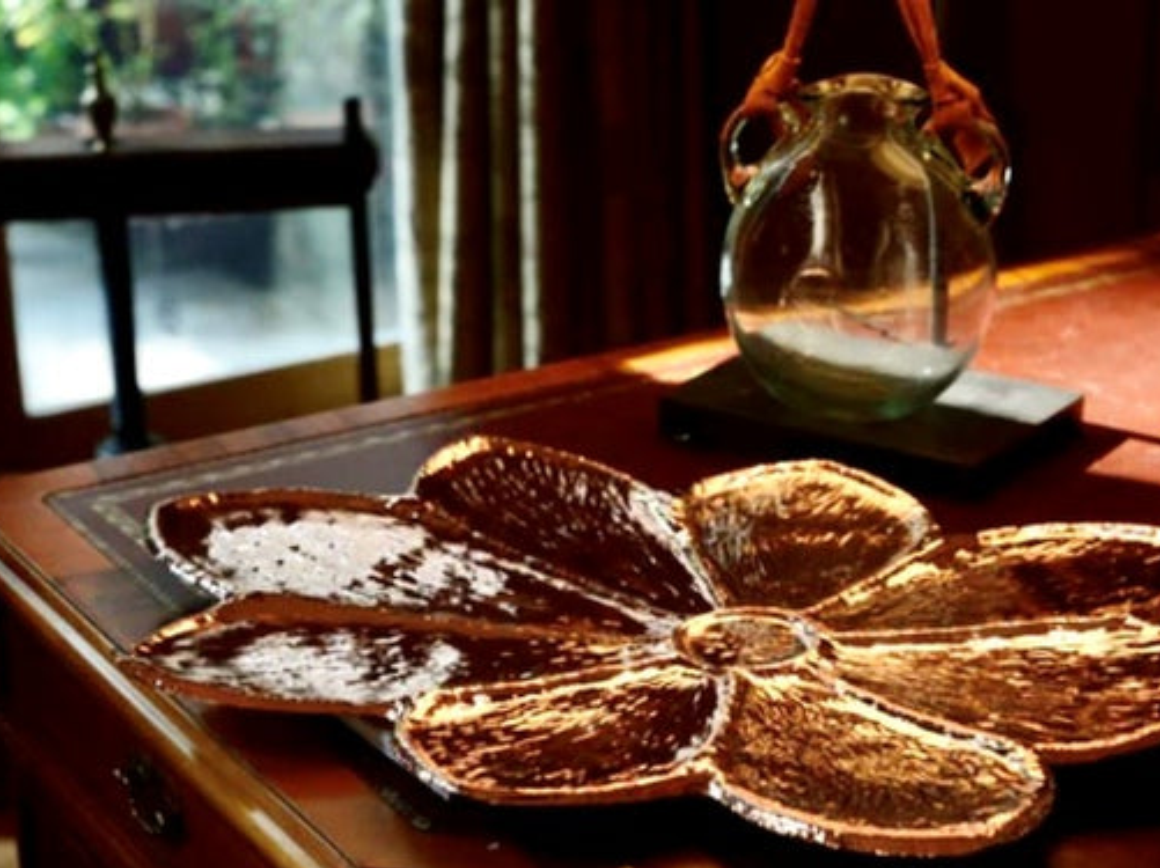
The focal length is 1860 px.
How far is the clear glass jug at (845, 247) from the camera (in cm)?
102.9
